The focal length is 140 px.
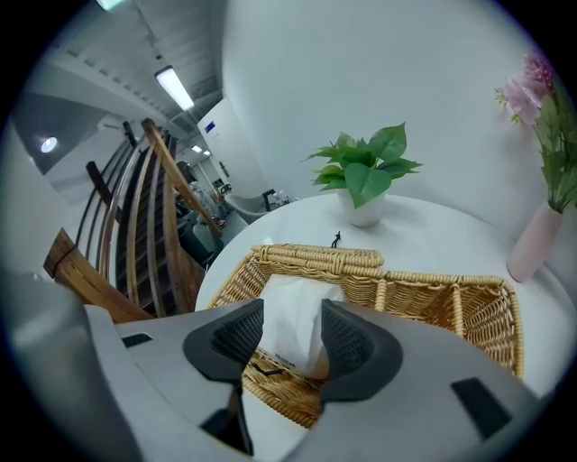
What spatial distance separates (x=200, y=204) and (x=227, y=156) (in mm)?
1087

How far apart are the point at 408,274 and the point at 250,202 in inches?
47.35

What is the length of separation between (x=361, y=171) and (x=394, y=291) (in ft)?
0.511

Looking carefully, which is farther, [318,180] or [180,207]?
[180,207]

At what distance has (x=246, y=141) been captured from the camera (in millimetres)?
2054

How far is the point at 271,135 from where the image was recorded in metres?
1.021

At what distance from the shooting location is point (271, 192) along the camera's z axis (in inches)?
50.68

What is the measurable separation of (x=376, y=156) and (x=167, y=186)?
2503mm

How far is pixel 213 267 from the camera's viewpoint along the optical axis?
37.6 centimetres

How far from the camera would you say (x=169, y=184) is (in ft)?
5.388

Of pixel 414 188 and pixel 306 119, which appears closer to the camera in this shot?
pixel 414 188

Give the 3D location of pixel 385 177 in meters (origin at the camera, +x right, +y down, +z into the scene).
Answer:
(0.127, -0.075, 0.156)

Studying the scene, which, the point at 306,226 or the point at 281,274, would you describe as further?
the point at 306,226

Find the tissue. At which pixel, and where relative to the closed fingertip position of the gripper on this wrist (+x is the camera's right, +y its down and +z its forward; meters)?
(290, 291), offset (0.006, 0.015, 0.044)

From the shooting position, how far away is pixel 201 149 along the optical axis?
3.085 metres

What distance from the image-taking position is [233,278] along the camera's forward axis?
18.0 centimetres

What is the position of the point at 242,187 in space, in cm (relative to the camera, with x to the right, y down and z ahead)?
(-103.7, -97.7, 275.2)

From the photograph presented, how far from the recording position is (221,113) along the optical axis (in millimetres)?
1810
